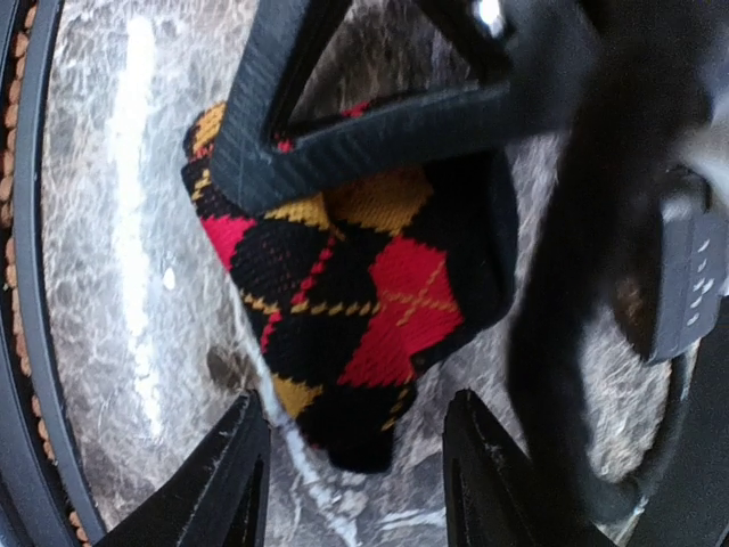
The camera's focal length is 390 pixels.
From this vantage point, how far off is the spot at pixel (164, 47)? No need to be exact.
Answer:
9 cm.
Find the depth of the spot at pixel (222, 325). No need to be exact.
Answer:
11 cm.
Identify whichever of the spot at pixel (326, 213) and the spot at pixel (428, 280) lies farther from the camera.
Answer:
The spot at pixel (428, 280).
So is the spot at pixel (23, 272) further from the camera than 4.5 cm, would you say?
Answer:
Yep.
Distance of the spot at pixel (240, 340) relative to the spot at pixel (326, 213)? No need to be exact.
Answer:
5 cm.
